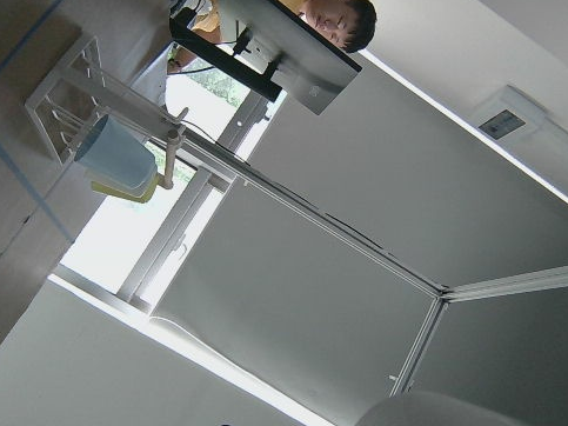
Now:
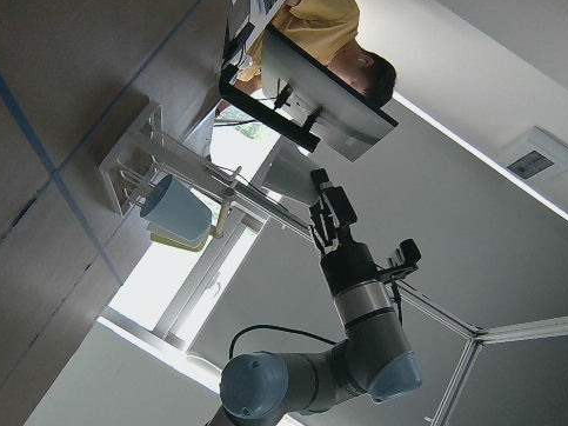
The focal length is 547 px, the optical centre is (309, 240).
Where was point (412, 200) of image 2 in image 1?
[383, 161]
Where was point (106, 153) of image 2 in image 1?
[33, 89]
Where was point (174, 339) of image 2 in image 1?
[139, 302]
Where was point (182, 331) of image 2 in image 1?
[147, 293]
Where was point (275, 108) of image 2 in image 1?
[234, 54]
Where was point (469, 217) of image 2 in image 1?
[440, 178]
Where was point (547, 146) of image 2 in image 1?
[519, 105]
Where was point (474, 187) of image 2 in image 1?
[446, 148]
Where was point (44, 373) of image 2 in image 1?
out of view
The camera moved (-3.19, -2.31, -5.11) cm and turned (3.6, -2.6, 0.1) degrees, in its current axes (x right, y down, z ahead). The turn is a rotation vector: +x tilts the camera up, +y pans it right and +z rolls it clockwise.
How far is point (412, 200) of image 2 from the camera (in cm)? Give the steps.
Same point in image 1: (383, 161)
Lens distortion: small
Without the rotation = (383, 161) rotated by (-3.6, 2.6, -0.1) degrees = (408, 195)
Shift in y = 195 - 200 = -5 px, too small to triangulate
Depth ≈ 294.9 cm
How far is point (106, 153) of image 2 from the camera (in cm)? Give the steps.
Same point in image 1: (33, 89)
Lens distortion: small
Without the rotation = (33, 89) rotated by (-3.6, 2.6, -0.1) degrees = (67, 129)
Shift in x = 67 - 106 = -39 px
Pixels from centre = 67 - 309 = -242 px
Depth = (focal length × move right - pixels from centre × move ahead) / shift = (547 × (-3.19) - (-242) × (-5.11)) / (-39) = (-1744.93 - 1236.62) / (-39) = -2981.55 / (-39) = 76.5 cm
